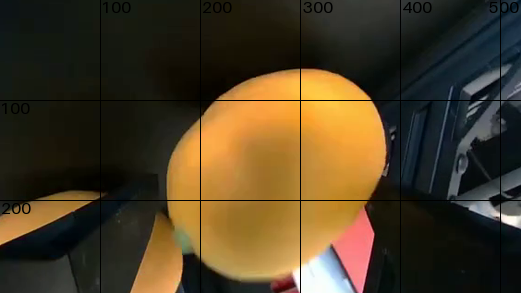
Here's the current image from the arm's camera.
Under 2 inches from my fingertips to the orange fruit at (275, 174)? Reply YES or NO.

YES

